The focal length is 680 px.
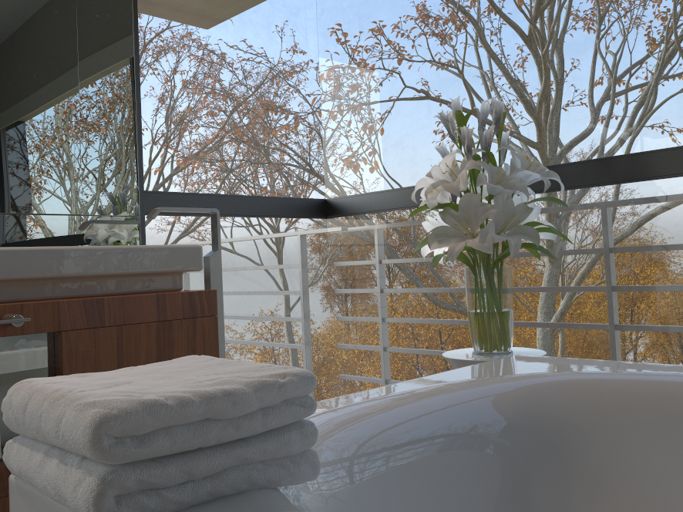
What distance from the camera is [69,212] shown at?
7.55ft

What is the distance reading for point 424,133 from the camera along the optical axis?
17.2 feet

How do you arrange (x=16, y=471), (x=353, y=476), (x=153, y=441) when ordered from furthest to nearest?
(x=353, y=476)
(x=16, y=471)
(x=153, y=441)

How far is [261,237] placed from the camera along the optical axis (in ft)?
26.6

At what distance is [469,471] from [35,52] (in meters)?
1.90

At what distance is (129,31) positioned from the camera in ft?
8.23

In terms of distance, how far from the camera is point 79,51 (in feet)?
7.76

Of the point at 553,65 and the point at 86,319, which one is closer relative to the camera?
the point at 86,319

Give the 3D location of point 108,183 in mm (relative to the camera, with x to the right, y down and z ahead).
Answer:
(-837, -261, 2424)

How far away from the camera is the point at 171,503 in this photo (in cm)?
74

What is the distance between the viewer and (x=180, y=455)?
0.77 metres

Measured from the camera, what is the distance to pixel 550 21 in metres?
14.4

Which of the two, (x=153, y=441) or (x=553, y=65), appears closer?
(x=153, y=441)

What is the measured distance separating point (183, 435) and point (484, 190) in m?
1.58

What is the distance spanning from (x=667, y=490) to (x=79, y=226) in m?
1.91

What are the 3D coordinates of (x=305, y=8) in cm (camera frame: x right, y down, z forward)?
(-32, -222, 607)

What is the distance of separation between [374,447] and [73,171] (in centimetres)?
162

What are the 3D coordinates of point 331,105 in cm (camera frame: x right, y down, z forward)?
(-9, -132, 593)

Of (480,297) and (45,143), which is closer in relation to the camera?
(480,297)

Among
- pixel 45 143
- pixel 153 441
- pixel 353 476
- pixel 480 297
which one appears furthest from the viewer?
pixel 45 143

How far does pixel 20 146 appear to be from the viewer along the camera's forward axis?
219 cm

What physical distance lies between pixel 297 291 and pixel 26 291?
669 centimetres

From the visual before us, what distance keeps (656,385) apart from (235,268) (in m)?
6.97
